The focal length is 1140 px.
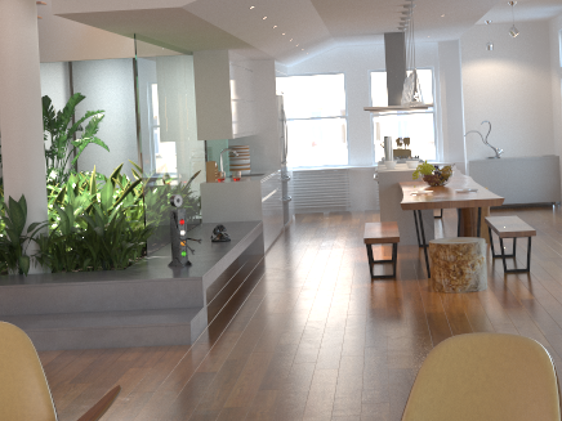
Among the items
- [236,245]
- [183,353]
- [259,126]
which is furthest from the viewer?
[259,126]

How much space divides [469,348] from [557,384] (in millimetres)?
324

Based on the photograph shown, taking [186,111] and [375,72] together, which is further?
[375,72]

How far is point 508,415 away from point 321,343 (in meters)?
3.94

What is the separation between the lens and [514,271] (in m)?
10.2

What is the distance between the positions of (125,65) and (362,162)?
5.35m

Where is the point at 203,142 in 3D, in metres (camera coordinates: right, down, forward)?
(-0.89, -0.78, 13.05)

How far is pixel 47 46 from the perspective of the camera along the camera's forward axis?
43.4ft

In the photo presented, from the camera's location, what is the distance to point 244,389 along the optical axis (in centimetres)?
639

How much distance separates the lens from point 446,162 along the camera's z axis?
17241 mm

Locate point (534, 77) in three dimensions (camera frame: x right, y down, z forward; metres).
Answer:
(3.74, -1.96, 16.68)

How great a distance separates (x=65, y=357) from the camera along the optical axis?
24.9 ft

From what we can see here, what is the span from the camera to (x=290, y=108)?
1771 centimetres

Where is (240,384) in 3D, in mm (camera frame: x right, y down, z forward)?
(-225, 973, 6518)

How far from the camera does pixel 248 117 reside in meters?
14.1

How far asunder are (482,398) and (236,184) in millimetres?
9022

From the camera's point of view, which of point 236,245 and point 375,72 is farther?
point 375,72

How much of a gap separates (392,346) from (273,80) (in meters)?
8.14

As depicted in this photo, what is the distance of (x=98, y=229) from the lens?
8.92 meters

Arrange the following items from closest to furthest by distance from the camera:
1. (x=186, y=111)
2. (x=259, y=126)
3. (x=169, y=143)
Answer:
1. (x=169, y=143)
2. (x=186, y=111)
3. (x=259, y=126)

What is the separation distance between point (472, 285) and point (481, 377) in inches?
219

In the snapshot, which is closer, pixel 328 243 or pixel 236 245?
pixel 236 245

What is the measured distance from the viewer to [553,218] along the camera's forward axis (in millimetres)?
14775
